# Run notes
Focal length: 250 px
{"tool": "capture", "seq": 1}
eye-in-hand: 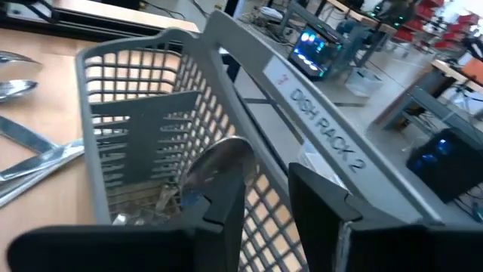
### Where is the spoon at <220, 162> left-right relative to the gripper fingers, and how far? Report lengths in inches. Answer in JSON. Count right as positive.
{"right_in": -0.8}

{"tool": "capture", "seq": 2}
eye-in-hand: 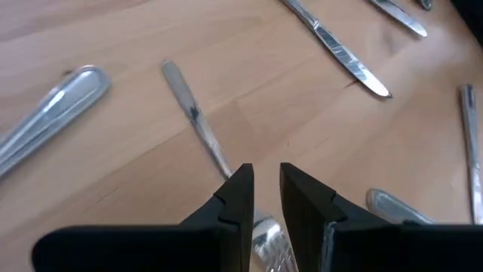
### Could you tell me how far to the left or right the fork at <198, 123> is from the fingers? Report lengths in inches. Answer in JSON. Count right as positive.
{"right_in": -1.6}

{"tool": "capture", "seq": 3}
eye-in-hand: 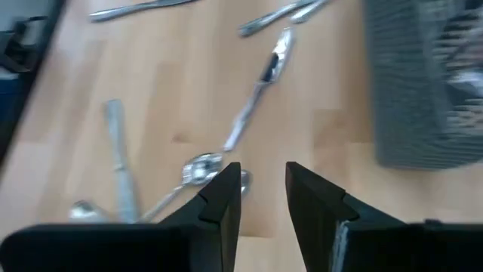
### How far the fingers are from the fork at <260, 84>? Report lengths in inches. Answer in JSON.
{"result_in": 10.6}

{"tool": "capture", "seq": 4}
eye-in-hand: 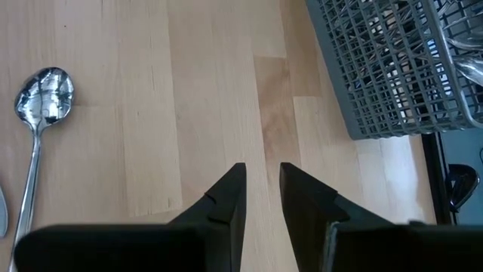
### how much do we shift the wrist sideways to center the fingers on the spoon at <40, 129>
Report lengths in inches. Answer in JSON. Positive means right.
{"right_in": -6.7}

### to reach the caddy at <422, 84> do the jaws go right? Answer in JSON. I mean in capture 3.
{"result": true}

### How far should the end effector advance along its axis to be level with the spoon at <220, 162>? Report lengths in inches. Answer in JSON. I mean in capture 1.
{"result_in": 0.8}

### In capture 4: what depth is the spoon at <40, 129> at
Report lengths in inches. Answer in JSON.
{"result_in": 7.5}

